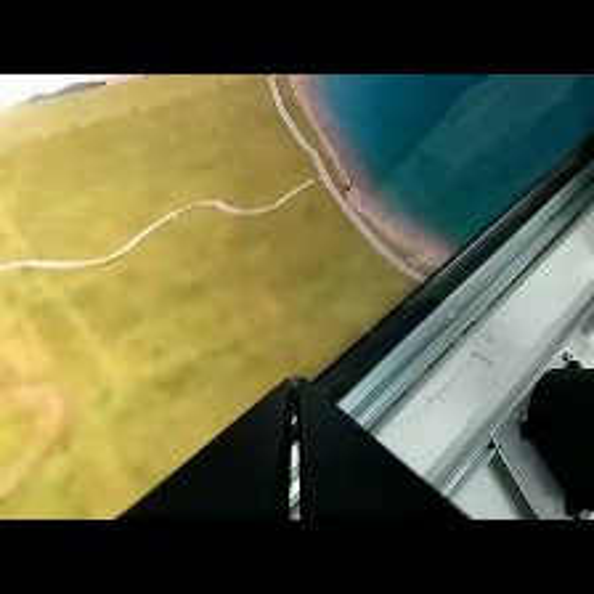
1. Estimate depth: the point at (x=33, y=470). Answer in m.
0.401 m
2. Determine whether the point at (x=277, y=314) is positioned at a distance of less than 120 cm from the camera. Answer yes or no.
yes
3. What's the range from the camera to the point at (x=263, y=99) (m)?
0.529 m
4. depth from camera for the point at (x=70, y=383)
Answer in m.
0.422 m
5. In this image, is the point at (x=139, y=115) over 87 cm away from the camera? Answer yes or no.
no
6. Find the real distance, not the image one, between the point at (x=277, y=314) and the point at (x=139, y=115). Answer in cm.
18.5 cm
